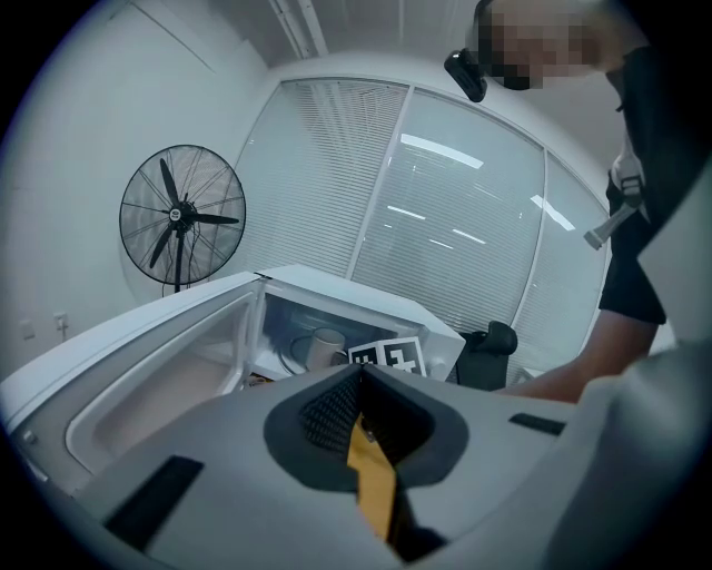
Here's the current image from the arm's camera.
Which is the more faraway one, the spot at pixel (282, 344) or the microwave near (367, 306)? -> The spot at pixel (282, 344)
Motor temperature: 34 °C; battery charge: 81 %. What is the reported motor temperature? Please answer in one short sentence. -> The motor temperature is 34 °C.
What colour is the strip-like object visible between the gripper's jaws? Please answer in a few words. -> Yellow or orange-yellow
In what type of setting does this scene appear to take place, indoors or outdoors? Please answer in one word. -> Indoors
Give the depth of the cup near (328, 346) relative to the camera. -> 14.5 inches
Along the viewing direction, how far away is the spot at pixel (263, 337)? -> 15.1 inches
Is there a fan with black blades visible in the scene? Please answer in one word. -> Yes
